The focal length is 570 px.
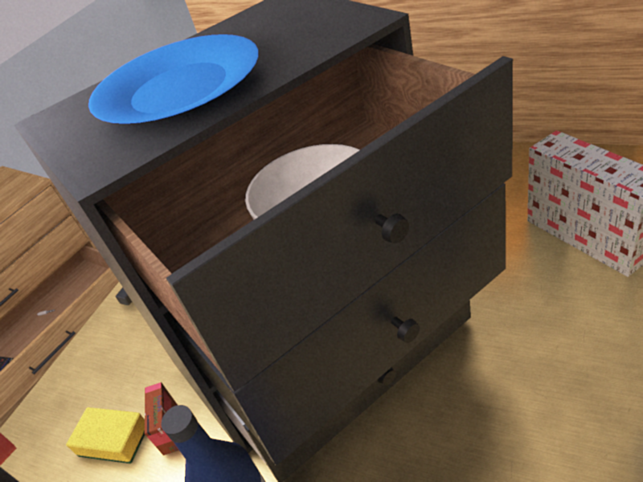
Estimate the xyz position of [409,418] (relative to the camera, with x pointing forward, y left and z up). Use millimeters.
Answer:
(810, -126, -255)

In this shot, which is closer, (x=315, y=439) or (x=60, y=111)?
(x=60, y=111)

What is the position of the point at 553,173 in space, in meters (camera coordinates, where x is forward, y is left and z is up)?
(0.922, -0.377, 0.111)

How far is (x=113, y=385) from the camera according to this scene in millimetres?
977

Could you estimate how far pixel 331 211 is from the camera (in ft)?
1.590

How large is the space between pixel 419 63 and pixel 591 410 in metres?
0.511

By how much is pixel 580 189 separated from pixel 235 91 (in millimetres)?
583

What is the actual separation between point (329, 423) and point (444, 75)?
477 millimetres

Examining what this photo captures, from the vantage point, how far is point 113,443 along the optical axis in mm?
844

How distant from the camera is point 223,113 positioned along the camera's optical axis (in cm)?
56.9

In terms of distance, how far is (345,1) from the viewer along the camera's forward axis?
720mm

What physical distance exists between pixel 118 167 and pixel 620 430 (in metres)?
0.689

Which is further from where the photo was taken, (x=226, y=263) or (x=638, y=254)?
(x=638, y=254)

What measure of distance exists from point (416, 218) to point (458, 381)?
372 mm

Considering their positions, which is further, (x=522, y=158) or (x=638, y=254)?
(x=522, y=158)

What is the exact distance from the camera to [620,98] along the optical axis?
108.1 centimetres

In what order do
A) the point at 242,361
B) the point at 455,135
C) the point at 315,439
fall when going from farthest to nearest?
the point at 315,439 > the point at 455,135 > the point at 242,361

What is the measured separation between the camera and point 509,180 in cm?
114.0

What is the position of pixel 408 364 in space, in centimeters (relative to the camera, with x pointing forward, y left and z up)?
(84.3, -13.0, -18.4)

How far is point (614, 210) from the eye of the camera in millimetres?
855

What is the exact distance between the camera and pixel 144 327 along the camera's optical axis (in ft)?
3.490

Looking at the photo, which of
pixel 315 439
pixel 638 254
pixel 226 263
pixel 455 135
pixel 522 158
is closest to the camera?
pixel 226 263

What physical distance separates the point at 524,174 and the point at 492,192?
542mm
